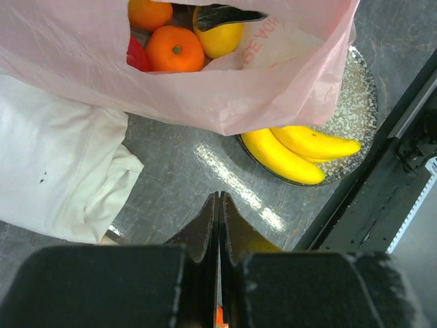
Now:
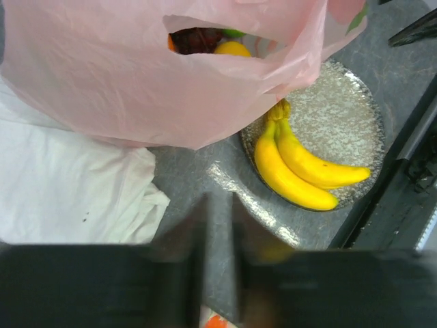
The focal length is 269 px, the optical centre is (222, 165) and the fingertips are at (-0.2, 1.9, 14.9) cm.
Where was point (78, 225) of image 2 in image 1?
[35, 186]
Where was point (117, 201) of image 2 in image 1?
[80, 161]
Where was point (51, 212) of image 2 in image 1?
[3, 171]
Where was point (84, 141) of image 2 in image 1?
[44, 93]
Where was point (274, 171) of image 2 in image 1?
[259, 138]
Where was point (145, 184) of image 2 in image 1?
[114, 145]
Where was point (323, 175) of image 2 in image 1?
[311, 146]
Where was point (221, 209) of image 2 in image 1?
[200, 179]
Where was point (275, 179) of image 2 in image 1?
[260, 148]
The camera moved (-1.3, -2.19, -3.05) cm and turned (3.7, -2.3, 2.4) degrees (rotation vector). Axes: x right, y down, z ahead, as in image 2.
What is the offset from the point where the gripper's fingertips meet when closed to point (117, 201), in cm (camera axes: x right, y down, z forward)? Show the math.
Match in image 1: (80, 161)
Lens distortion: small
Without the rotation = (80, 161) rotated by (-3.7, 2.3, -2.4) degrees = (94, 184)
Shift in x = 94 − 117 = -23 px
Pixels from centre = 94 − 222 = -128 px
Depth = (focal length × move right − pixels from centre × move ahead) ÷ shift = (269 × (-1.3) − (-128) × (-3.05)) ÷ (-23) = (-349.7 − 390.4) ÷ (-23) = -740.1 ÷ (-23) = 32.2 cm
Right of the camera = (x − centre x) × depth ÷ focal length = (117 − 222) × 32.2 ÷ 269 = -12.6 cm
Down from the camera = (y − centre y) × depth ÷ focal length = (201 − 165) × 32.2 ÷ 269 = 4.3 cm
From the fingertips = (right, down, depth) − fingertips = (-12.6, 4.3, 32.2) − (-0.2, 1.9, 14.9) = (-12.4, 2.4, 17.3) cm
Between the fingers? no
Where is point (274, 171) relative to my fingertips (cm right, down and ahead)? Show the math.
Match in image 1: (259, 138)
Lens distortion: small
Without the rotation = (259, 138) rotated by (-3.7, 2.3, -2.4) degrees = (269, 154)
Shift in y = 154 − 171 = -17 px
Pixels from centre = 154 − 165 = -11 px
Depth = (focal length × move down − pixels from centre × move ahead) ÷ shift = (269 × (-2.19) − (-11) × (-3.05)) ÷ (-17) = (-589.11 − 33.55) ÷ (-17) = -622.66 ÷ (-17) = 36.6 cm
Right of the camera = (x − centre x) × depth ÷ focal length = (274 − 222) × 36.6 ÷ 269 = 7.1 cm
Down from the camera = (y − centre y) × depth ÷ focal length = (171 − 165) × 36.6 ÷ 269 = 0.8 cm
From the fingertips = (right, down, depth) − fingertips = (7.1, 0.8, 36.6) − (-0.2, 1.9, 14.9) = (7.3, -1.1, 21.7) cm
Between the fingers? no
